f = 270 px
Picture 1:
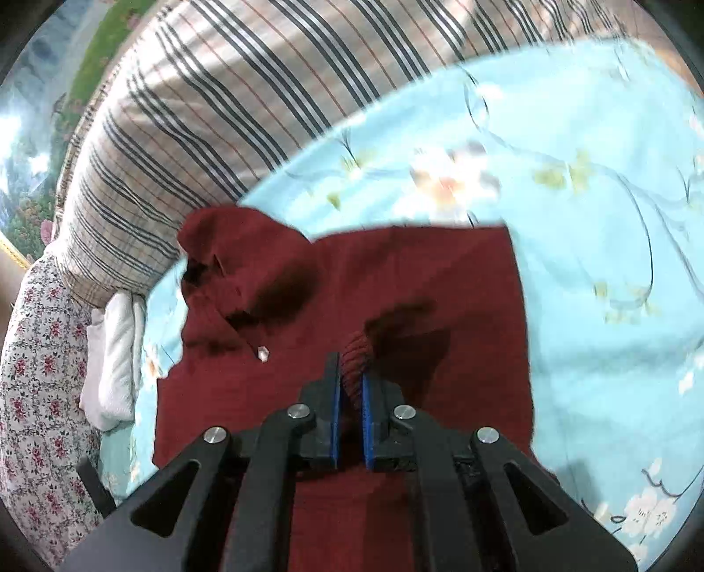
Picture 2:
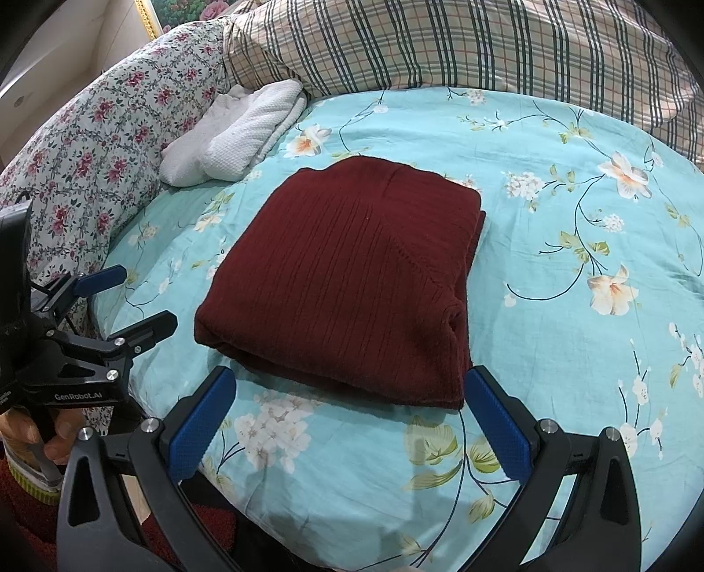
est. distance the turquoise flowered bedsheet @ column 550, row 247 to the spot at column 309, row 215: 25.8 centimeters
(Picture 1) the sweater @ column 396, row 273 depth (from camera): 21.4 centimeters
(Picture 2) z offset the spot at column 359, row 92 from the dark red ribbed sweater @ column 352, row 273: 31.2 centimeters
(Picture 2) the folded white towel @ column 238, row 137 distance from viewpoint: 46.7 centimeters
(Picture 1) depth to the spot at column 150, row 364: 43.8 centimeters
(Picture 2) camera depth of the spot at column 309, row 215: 23.6 centimeters
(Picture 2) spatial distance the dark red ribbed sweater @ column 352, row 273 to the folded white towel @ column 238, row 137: 47.2 centimeters
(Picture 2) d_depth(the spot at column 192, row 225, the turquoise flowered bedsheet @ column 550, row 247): 19.9 centimeters
